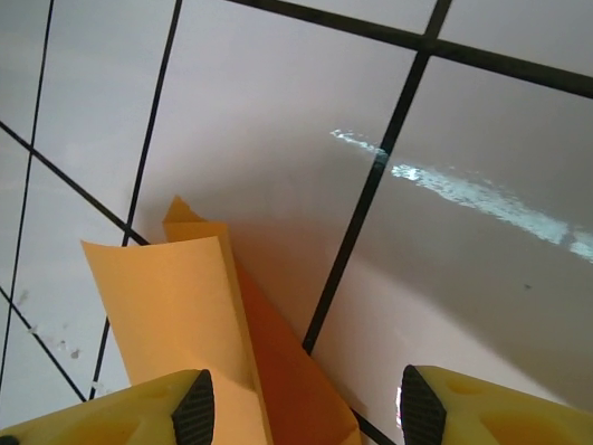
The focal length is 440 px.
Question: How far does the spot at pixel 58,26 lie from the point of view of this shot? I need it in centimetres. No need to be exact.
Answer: 22 cm.

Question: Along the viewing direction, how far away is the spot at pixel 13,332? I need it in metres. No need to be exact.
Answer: 0.27 m.

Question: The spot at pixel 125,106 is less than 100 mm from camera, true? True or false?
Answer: False.

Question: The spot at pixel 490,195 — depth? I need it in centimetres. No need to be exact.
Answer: 10 cm.

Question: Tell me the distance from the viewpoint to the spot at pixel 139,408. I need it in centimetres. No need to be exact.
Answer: 7 cm.

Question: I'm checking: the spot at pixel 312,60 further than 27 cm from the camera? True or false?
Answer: False.

